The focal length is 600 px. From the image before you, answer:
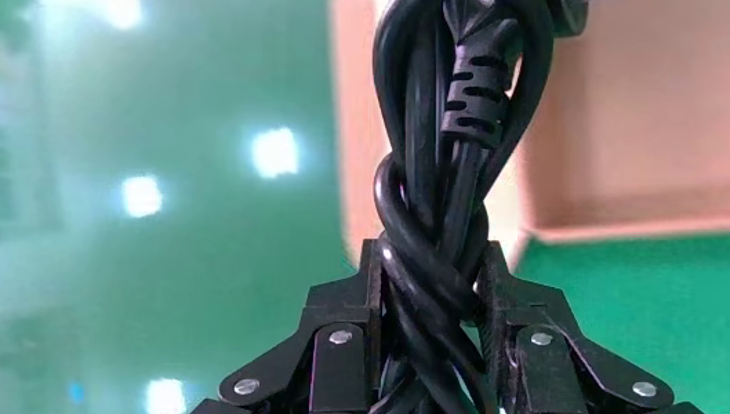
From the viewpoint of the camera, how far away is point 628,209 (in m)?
0.433

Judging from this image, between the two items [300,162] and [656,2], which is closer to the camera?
[656,2]

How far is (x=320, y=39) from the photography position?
0.645 m

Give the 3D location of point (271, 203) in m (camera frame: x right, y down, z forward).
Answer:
(-0.105, -0.003, 0.692)

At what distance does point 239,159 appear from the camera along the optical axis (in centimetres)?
72.8

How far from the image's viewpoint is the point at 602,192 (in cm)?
44.4

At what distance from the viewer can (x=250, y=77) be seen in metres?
0.713

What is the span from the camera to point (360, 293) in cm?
14.0

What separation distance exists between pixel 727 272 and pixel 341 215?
0.360 metres

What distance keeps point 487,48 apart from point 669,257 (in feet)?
1.112

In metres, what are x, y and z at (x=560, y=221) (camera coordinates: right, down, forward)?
(0.153, 0.012, 0.460)

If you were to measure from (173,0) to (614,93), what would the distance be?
59.2cm

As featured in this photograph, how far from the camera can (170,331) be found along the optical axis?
0.822m

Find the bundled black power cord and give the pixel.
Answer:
[450,101]

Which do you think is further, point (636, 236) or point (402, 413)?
point (636, 236)

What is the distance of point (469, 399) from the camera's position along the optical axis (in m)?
0.147

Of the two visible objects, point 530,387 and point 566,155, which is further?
point 566,155

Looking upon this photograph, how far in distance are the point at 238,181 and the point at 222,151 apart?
0.150 ft
